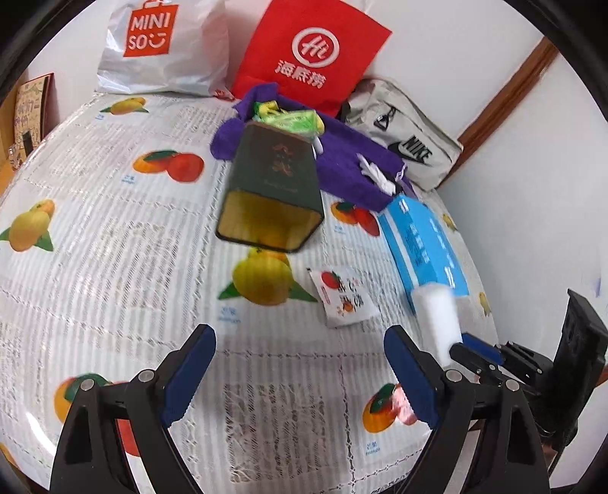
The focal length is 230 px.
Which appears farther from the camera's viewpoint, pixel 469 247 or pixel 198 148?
pixel 469 247

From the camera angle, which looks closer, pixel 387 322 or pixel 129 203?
pixel 129 203

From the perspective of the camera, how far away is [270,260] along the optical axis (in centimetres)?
21.1

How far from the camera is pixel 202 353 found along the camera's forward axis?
93mm

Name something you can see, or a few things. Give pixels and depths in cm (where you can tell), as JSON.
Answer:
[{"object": "white crinkled plastic bag", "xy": [163, 45]}, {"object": "grey fabric bag", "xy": [402, 140], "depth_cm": 43.4}, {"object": "tablecloth", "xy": [113, 273], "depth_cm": 13.5}, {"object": "red paper bag", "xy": [311, 57]}, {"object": "blue tissue pack", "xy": [421, 247], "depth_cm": 25.9}]

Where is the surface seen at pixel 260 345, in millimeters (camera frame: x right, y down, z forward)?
(-30, 61, 166)

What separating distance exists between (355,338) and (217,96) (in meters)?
0.451

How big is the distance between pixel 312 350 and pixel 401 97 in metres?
0.524

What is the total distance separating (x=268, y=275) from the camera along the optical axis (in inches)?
7.95

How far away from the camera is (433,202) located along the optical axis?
543 millimetres

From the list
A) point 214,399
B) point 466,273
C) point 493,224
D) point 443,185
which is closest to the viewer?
point 214,399

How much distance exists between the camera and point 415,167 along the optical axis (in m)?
0.486

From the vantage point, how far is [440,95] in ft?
1.529

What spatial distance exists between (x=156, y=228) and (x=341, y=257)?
19.0cm

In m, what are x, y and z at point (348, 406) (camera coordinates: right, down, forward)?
(0.041, 0.121, 0.168)

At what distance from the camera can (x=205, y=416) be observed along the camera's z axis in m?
0.121

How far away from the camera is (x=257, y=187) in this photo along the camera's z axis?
16.1cm

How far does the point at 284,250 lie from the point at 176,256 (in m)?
0.099
